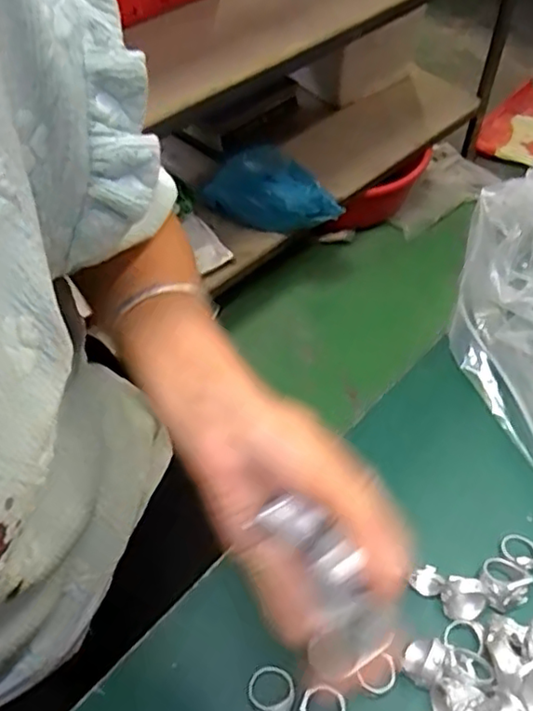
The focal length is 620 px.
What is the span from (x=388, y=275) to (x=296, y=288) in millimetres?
233

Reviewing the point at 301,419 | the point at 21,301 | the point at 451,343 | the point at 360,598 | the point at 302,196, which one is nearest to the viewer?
the point at 21,301

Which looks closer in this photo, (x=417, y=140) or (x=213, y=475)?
(x=213, y=475)

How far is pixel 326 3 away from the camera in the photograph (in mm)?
1256

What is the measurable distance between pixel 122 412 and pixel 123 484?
0.063m

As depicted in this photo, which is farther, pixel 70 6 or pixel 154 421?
pixel 154 421

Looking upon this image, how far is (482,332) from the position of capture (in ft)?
1.472

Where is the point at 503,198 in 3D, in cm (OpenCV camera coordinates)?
(14.4, -9.5, 37.8)

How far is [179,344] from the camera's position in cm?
32.7

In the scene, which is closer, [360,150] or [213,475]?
[213,475]

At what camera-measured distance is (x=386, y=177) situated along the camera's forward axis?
1.446 m

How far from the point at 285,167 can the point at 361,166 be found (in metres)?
0.203

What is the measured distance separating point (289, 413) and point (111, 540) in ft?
0.671

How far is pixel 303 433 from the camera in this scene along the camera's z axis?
0.293 metres

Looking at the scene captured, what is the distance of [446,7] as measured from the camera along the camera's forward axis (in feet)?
7.859

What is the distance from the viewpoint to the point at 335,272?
1.577 meters

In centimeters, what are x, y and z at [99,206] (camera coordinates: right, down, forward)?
(-7.6, -6.8, 28.2)

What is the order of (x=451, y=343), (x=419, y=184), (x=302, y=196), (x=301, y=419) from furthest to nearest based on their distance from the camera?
1. (x=419, y=184)
2. (x=302, y=196)
3. (x=451, y=343)
4. (x=301, y=419)

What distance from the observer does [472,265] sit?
1.419 ft

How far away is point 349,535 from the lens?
27.9cm

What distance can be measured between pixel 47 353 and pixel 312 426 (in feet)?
0.407

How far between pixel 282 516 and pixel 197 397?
0.227 ft

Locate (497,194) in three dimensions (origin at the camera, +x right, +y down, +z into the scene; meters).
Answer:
(0.141, -0.098, 0.379)
